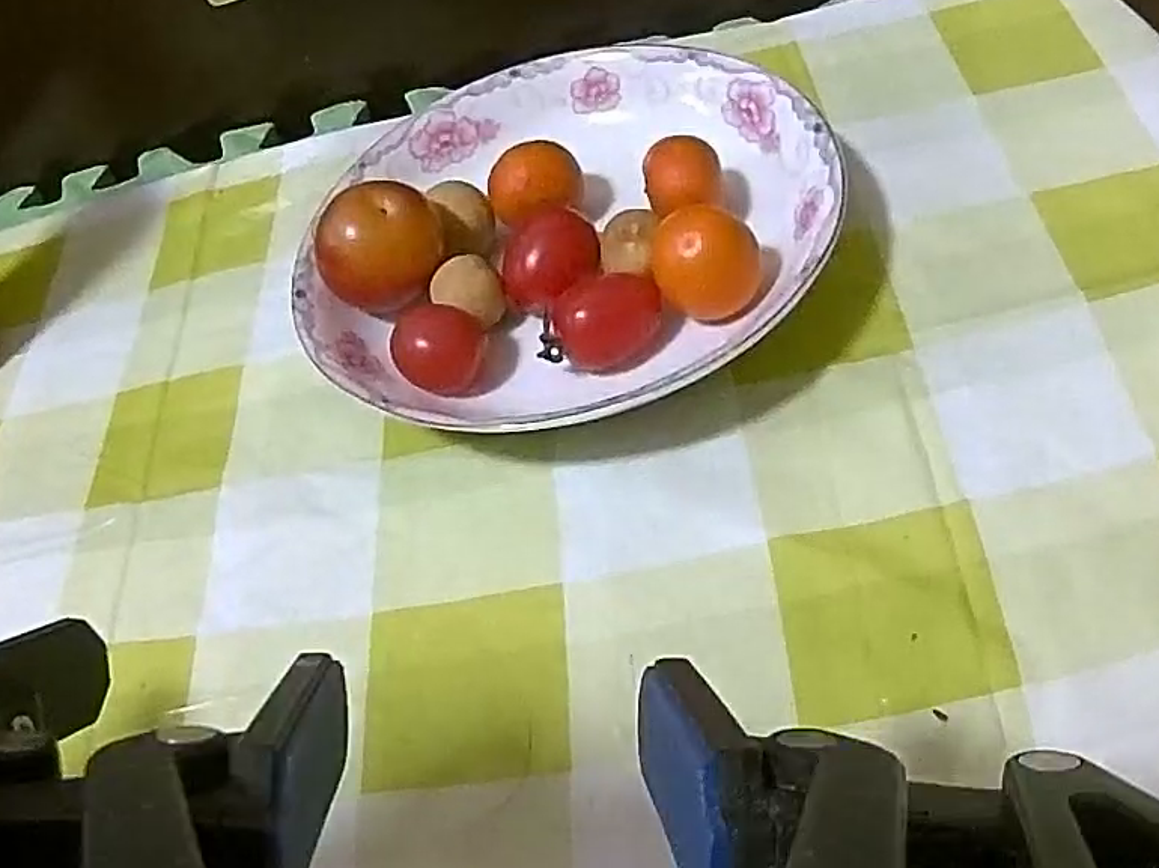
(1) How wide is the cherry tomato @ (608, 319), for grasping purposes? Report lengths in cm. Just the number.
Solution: 3.3
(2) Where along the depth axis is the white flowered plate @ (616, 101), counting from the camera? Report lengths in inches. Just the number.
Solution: 16.1
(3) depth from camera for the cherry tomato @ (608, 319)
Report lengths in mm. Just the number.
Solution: 327
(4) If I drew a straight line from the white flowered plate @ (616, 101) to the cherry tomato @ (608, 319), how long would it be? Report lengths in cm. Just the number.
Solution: 12.2
